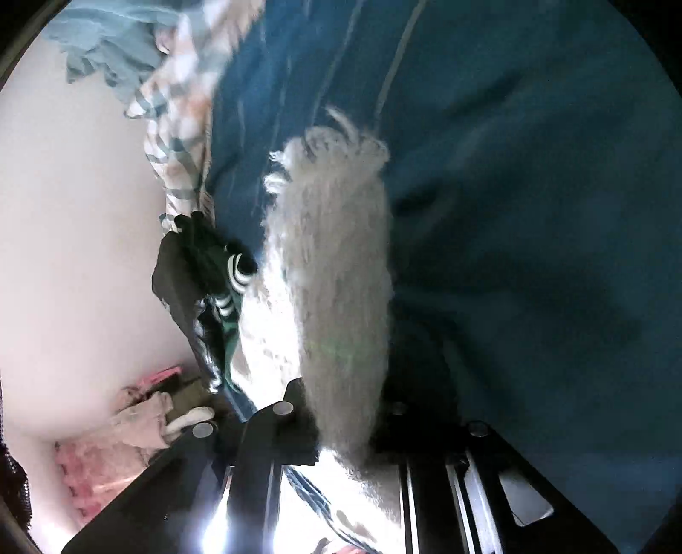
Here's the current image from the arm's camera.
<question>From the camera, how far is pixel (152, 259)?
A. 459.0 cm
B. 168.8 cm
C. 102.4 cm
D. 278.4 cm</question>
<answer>C</answer>
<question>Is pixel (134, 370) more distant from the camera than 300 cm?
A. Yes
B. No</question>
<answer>B</answer>
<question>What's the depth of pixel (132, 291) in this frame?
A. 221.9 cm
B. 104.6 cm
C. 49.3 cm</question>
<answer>B</answer>
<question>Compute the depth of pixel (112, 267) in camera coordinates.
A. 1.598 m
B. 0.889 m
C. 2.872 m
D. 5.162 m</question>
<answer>B</answer>
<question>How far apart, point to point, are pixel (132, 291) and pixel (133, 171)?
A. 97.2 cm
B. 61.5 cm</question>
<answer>B</answer>
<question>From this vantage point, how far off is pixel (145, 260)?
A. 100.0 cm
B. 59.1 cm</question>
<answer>A</answer>
